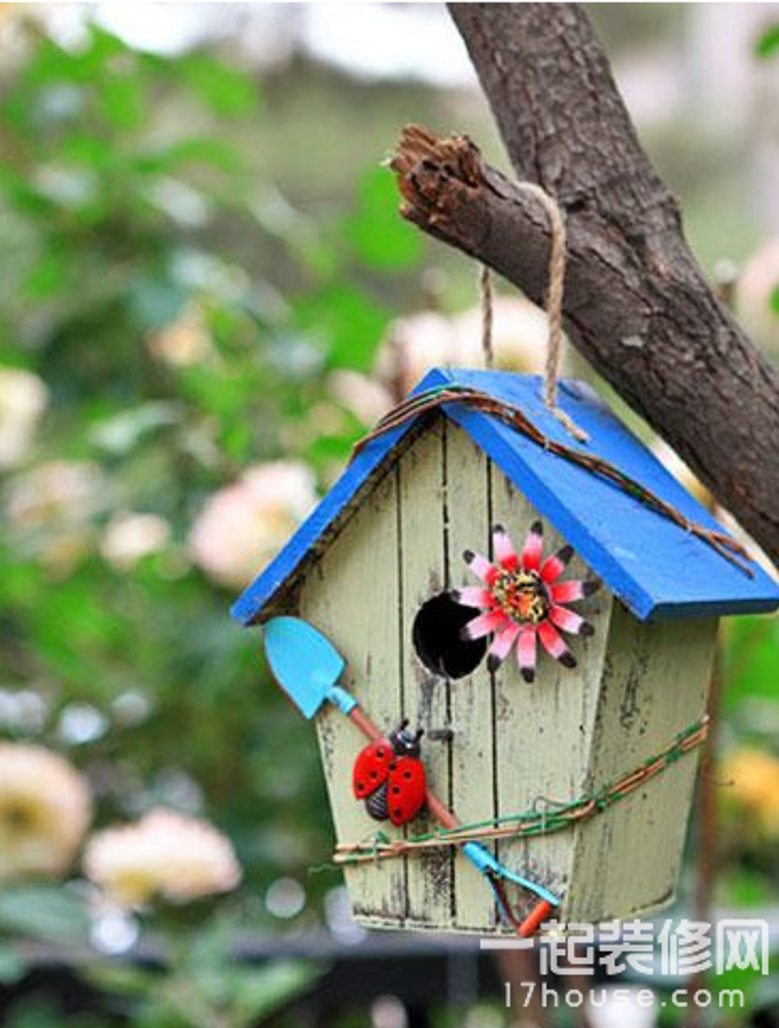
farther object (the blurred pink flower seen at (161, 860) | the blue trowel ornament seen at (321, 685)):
the blurred pink flower
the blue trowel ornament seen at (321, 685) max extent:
15 cm
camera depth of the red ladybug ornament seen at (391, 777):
97 cm
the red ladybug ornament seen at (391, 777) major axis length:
3 cm
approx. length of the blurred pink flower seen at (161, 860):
7 cm
